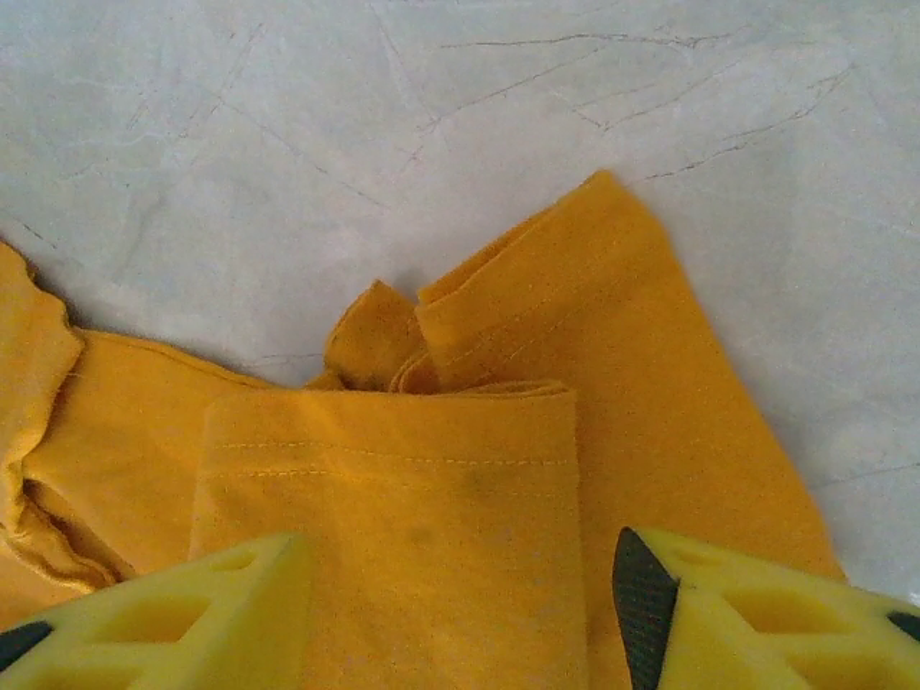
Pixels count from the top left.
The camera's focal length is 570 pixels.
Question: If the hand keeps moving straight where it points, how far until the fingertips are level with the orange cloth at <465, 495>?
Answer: 2.6 cm.

